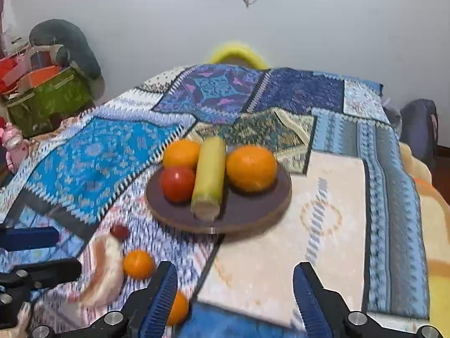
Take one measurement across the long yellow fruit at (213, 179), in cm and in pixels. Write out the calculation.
Actual size ≈ 3.6 cm
Endpoints: (195, 176), (224, 181)
Apparent size = √((224 − 195)² + (181 − 176)²) = 29 px
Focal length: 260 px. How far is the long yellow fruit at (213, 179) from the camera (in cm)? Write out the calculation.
Distance = focal length × actual size / apparent size = 260 × 3.6 / 29 = 32.3 cm
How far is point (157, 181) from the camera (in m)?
0.356
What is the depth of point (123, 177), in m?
0.384
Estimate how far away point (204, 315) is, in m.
0.228
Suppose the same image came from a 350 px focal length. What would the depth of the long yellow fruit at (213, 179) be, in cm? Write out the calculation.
Distance = focal length × actual size / apparent size = 350 × 3.6 / 29 = 43.4 cm
